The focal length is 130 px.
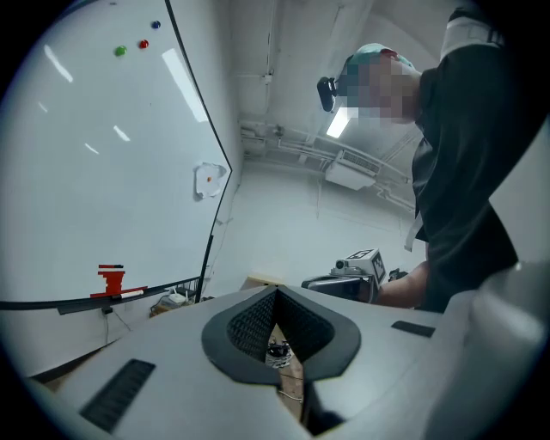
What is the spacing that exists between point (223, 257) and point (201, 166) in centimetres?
198.0

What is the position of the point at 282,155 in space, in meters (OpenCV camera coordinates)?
(0.116, -1.428, 2.739)

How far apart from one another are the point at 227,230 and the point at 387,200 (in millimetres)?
4158

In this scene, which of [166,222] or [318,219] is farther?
[318,219]

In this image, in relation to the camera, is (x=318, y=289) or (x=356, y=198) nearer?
(x=318, y=289)

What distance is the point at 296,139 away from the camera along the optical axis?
7.285 feet

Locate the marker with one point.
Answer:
(131, 294)

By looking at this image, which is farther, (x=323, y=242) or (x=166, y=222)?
(x=323, y=242)

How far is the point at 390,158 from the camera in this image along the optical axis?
2039mm

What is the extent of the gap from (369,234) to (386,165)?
157.7 cm

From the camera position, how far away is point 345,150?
2.02m

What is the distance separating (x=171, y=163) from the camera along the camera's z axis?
1.436ft

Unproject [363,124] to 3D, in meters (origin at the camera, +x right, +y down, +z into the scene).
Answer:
(1.518, -1.672, 1.717)

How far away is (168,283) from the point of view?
1.686 ft

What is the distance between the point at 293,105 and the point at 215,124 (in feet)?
3.95

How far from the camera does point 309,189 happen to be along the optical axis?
9.167 feet

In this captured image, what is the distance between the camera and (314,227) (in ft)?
8.48

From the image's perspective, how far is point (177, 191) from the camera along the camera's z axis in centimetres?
51.7
